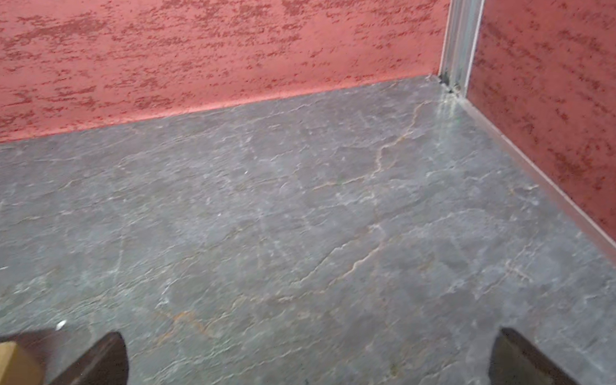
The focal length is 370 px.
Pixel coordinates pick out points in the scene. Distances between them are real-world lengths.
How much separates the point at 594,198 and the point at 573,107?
0.091 metres

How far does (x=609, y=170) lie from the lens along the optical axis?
0.374 metres

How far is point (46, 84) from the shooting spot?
0.482 metres

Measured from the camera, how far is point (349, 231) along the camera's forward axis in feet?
1.174

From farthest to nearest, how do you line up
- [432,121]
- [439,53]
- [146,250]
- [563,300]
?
[439,53] > [432,121] > [146,250] > [563,300]

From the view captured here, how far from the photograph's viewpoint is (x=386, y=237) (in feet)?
1.148

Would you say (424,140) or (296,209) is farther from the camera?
(424,140)

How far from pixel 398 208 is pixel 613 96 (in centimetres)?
22.8

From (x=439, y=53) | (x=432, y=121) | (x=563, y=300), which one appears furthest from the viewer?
(x=439, y=53)

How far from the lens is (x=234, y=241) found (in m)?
0.358

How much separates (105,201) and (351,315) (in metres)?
0.282

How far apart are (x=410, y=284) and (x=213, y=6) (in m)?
0.386

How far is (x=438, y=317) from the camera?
29.7cm

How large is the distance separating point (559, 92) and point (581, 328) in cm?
24.7

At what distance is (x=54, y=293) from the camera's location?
33.0cm

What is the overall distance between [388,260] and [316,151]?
0.159 metres

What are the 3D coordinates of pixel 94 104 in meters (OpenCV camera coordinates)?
(-0.303, -0.118, 0.514)

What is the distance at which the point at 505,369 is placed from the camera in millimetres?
95

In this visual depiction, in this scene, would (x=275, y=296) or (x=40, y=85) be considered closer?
(x=275, y=296)

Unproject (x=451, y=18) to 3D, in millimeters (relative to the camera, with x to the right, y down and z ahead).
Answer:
(213, -243, 530)

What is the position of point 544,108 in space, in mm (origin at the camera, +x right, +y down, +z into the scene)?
(280, -94, 435)

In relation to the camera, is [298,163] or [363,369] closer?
[363,369]

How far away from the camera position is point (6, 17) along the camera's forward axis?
41.9 cm
